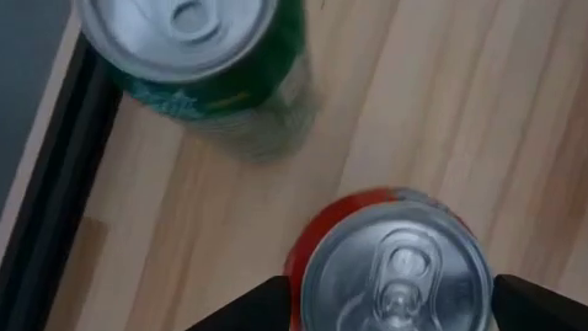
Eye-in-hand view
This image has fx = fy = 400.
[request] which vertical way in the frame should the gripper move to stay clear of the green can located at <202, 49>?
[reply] Down
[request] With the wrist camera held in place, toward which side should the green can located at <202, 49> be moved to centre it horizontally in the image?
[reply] Right
